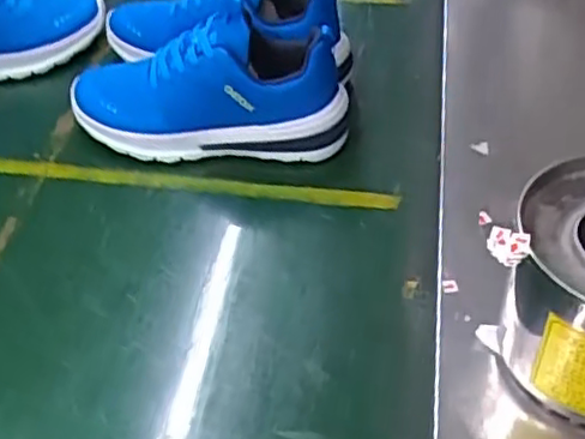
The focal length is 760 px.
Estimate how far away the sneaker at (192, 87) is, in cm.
69.8
